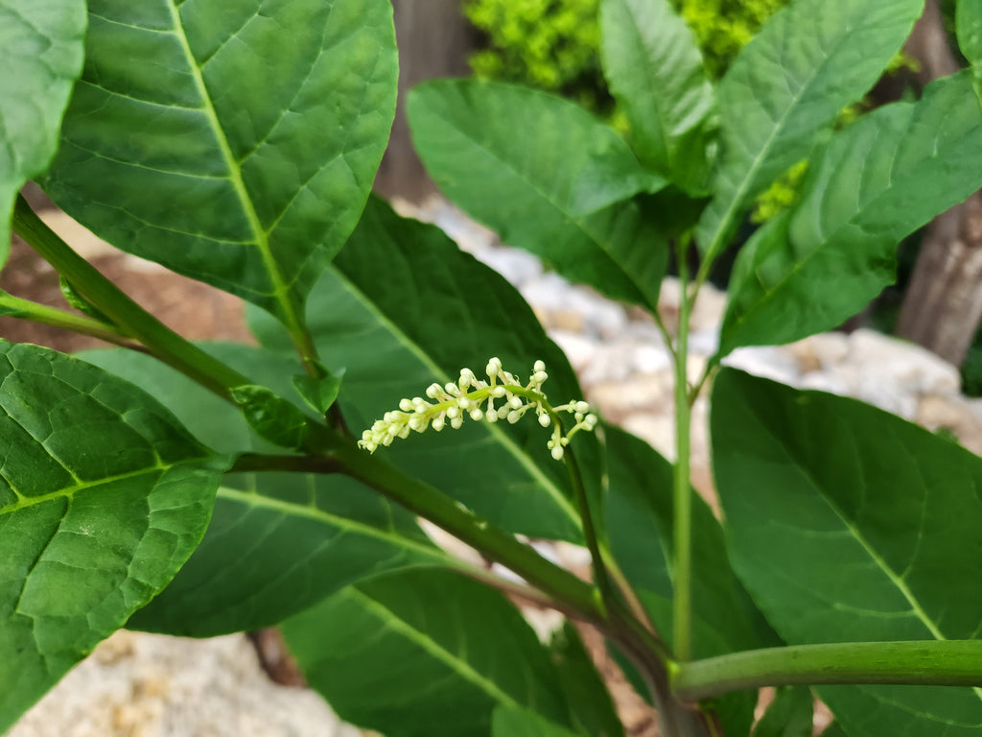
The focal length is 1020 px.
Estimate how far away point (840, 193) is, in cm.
32.2
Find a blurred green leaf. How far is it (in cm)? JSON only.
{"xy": [543, 179], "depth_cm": 37.0}
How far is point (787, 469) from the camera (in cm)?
35.0
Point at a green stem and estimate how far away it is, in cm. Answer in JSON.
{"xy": [684, 478], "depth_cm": 34.4}
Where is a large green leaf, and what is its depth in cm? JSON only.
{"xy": [265, 516], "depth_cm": 34.3}
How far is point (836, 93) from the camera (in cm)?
34.1
